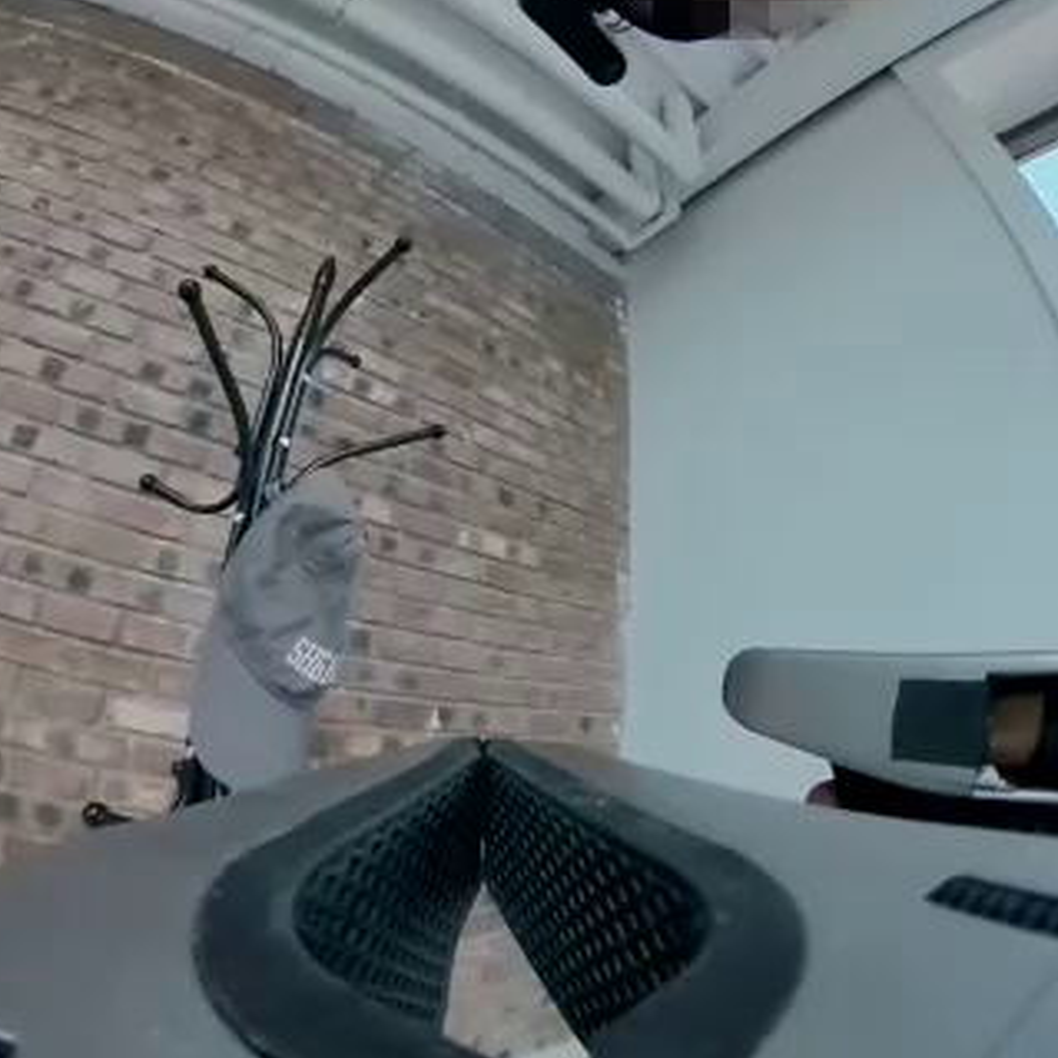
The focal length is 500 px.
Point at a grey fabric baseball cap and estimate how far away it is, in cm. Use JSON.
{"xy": [273, 648], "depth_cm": 35.6}
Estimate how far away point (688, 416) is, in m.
1.278
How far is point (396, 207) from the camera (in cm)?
111.7
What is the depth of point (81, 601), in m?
0.600
